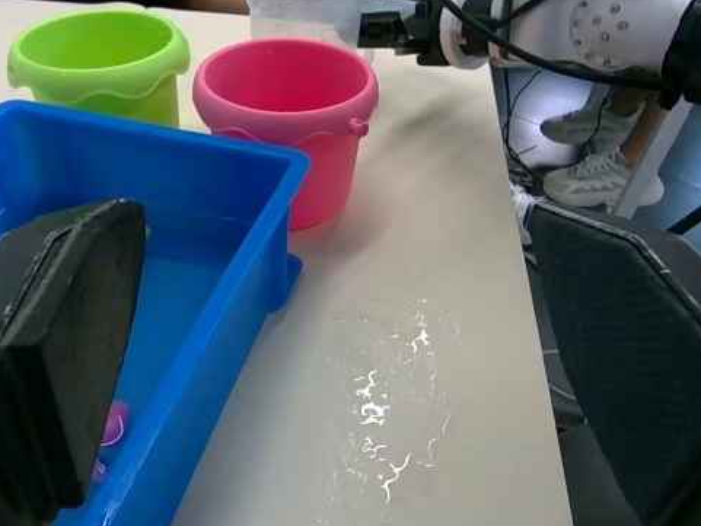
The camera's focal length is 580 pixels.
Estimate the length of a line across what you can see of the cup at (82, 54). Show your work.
Actual size ~ 11.0 cm
Edge pixels: (14, 42), (181, 73)
Size in the image = sqrt((181 - 14)**2 + (73 - 42)**2) = 170 px
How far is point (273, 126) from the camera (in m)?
0.313
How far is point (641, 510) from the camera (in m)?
0.068
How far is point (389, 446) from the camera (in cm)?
26.3
